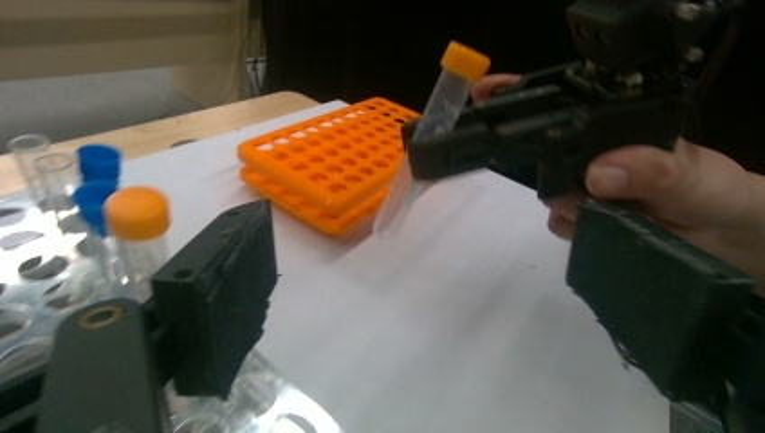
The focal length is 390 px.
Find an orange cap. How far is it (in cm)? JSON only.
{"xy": [136, 210], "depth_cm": 14.3}
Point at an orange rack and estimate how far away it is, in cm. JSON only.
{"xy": [320, 166], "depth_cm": 35.5}
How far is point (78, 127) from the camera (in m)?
1.642
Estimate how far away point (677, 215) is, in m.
0.211
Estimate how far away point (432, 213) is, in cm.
41.9
